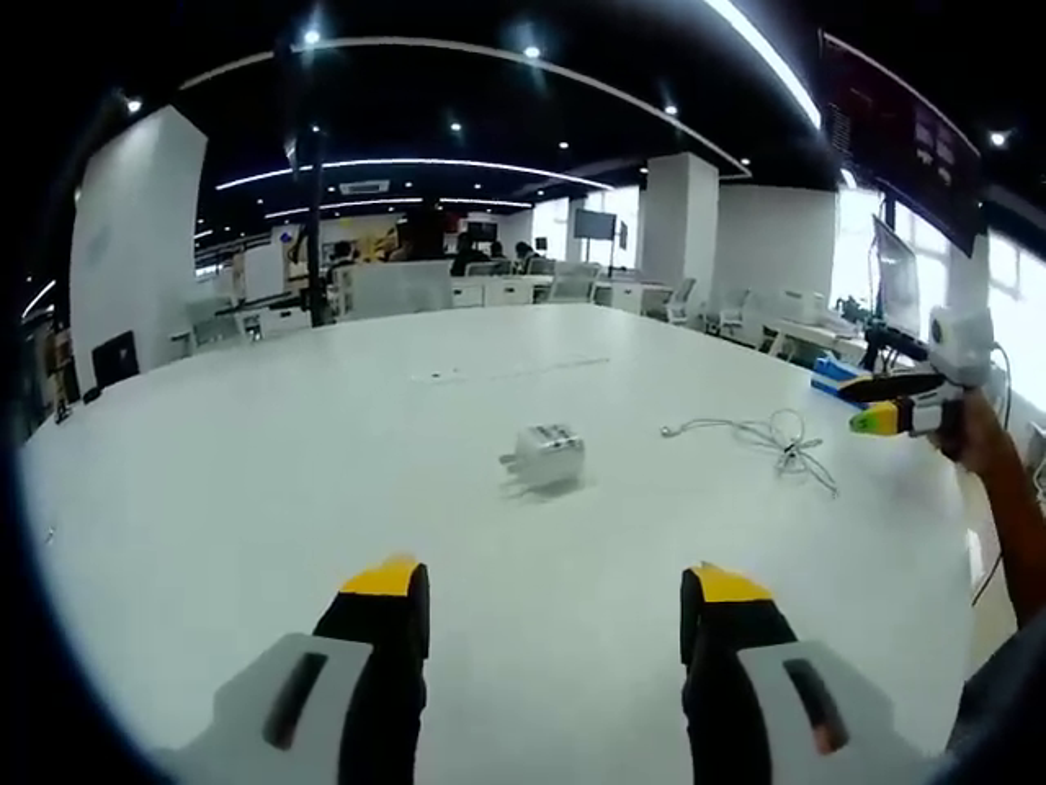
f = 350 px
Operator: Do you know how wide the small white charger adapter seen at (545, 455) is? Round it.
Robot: 6 centimeters.
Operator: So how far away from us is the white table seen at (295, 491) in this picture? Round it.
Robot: 20 centimeters.
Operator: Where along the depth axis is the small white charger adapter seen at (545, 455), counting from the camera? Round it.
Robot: 22 centimeters.
